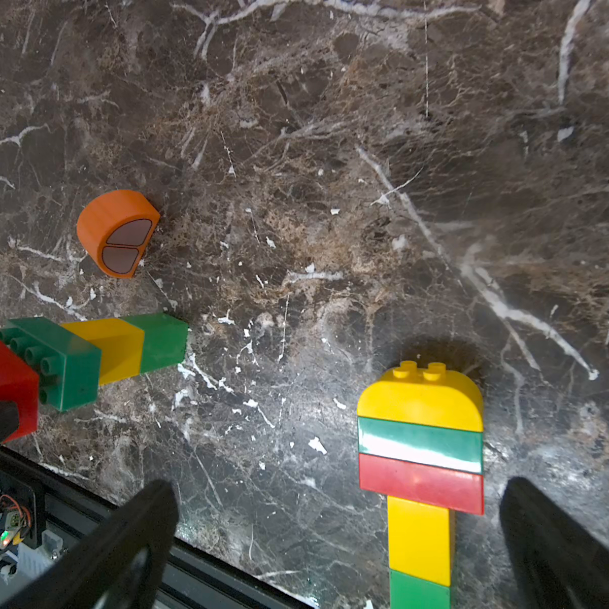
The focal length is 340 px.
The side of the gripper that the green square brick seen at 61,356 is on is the left.
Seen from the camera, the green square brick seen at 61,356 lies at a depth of 7 inches.
